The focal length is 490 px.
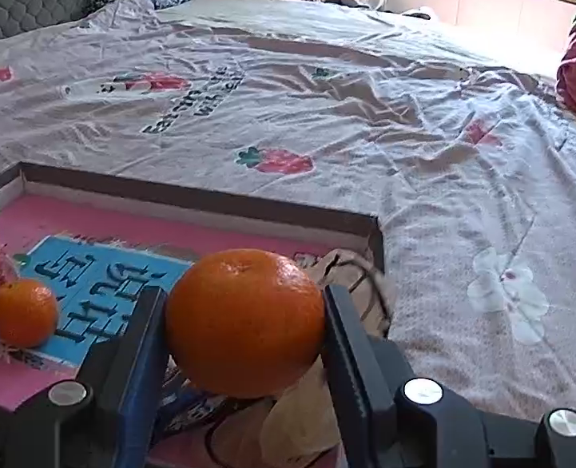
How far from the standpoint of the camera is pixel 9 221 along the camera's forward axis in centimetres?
34.4

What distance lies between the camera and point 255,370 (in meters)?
0.10

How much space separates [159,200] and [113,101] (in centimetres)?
26.8

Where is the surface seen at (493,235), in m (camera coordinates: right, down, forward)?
(0.177, 0.005, 0.398)

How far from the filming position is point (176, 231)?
361 millimetres

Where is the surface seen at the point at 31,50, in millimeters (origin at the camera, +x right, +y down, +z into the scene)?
(-444, -311, 724)

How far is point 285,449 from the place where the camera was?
175mm

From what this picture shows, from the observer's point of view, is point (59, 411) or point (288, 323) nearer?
point (59, 411)

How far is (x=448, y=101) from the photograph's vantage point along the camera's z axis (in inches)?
27.43

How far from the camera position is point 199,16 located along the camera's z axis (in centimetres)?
122.3

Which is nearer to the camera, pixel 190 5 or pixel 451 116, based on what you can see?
pixel 451 116

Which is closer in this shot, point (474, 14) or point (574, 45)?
point (574, 45)

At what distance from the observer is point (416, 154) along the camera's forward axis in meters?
0.53

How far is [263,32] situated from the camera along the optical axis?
3.305ft

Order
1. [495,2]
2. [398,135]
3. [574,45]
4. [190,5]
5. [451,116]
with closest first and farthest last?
[398,135]
[451,116]
[574,45]
[190,5]
[495,2]

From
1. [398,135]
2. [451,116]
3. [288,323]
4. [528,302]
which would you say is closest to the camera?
[288,323]

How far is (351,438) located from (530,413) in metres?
0.21

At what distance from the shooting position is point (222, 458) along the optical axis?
0.18 meters

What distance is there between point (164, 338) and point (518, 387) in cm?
23.0

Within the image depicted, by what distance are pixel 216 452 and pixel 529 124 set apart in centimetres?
63.0

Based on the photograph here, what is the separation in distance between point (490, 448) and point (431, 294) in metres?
0.26

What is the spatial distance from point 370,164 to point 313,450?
14.74 inches

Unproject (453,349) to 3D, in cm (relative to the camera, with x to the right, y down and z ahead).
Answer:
(10.0, 7.1, 28.0)
